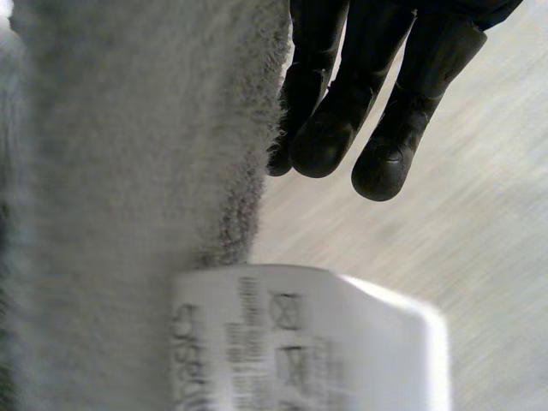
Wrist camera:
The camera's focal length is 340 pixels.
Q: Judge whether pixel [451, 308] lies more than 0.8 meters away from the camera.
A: No
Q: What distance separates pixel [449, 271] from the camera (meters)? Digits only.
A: 0.50
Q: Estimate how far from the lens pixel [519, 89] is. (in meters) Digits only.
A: 0.53
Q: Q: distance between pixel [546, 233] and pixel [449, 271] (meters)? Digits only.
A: 0.14
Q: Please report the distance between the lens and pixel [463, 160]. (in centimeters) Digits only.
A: 53
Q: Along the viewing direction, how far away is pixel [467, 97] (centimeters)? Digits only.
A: 55
